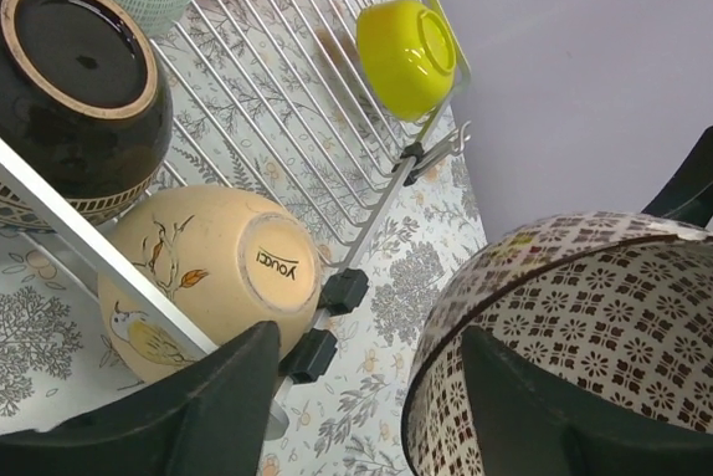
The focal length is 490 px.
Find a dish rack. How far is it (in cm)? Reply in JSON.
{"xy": [281, 119], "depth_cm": 40.0}
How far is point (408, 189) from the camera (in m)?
0.54
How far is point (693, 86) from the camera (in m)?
0.56
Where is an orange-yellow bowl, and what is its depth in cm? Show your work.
Pixel: (405, 41)
Edges: (394, 0), (423, 114)
Span in the image = √((423 − 394)² + (114 − 0)²) = 118 px
Real span ≈ 9.9 cm
Depth = focal length × real span / span in the image = 490 × 9.9 / 118 = 41.1 cm
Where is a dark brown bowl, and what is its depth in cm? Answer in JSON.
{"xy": [77, 91], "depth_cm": 17.0}
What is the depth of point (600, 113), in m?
0.62
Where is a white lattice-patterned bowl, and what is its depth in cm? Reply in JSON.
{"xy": [653, 312], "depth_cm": 16.7}
